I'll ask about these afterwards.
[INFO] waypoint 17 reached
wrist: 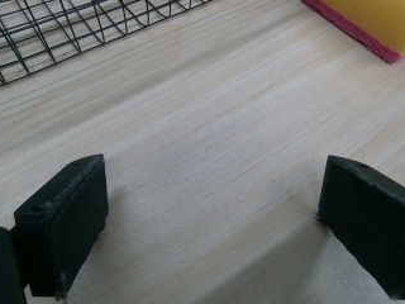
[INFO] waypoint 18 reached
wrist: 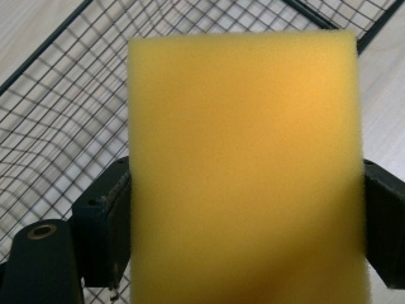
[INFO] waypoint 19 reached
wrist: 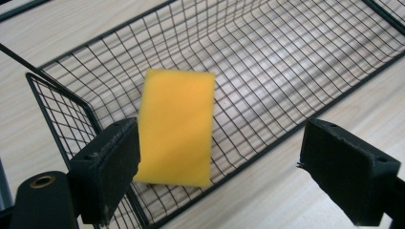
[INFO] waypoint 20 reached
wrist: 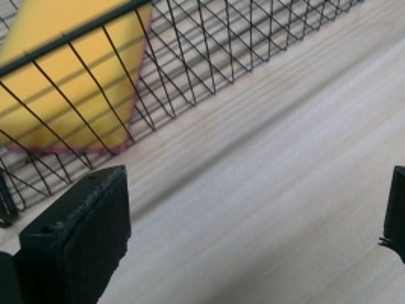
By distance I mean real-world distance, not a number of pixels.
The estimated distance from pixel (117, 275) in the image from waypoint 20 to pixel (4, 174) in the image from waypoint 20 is 3.6 inches.
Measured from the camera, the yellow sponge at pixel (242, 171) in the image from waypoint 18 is 2.8 inches away.
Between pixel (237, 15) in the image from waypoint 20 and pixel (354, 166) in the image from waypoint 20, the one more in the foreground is pixel (354, 166) in the image from waypoint 20.
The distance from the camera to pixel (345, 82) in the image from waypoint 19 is 9.0 inches.
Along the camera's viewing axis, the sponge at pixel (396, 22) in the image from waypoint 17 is 5.4 inches out.
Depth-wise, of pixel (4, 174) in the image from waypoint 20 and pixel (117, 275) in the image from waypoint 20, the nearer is pixel (117, 275) in the image from waypoint 20.
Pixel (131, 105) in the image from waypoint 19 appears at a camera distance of 8.9 inches.
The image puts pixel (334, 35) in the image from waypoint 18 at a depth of 2.7 inches.
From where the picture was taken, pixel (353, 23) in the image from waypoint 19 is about 10.0 inches away.
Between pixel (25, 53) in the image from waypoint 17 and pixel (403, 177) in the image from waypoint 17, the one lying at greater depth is pixel (25, 53) in the image from waypoint 17.
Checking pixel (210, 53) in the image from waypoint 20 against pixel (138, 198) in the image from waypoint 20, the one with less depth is pixel (138, 198) in the image from waypoint 20.
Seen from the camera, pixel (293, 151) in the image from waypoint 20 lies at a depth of 6.8 inches.
